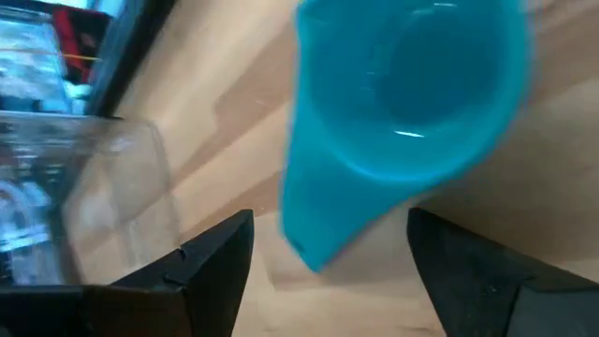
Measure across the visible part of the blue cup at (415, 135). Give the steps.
Physical size ~ 6.3 cm
Edge pixels: (292, 135), (499, 135)
Size in the image = 499 - 292 = 207 px
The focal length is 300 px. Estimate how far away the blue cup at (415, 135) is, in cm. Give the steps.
Depth = focal length * physical size / size in the image = 300 * 6.3 / 207 = 9.1 cm
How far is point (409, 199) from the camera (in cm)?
11.1
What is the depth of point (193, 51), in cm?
18.6
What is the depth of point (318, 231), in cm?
12.0
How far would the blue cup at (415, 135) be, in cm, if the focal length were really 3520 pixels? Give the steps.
Depth = focal length * physical size / size in the image = 3520 * 6.3 / 207 = 107.1 cm
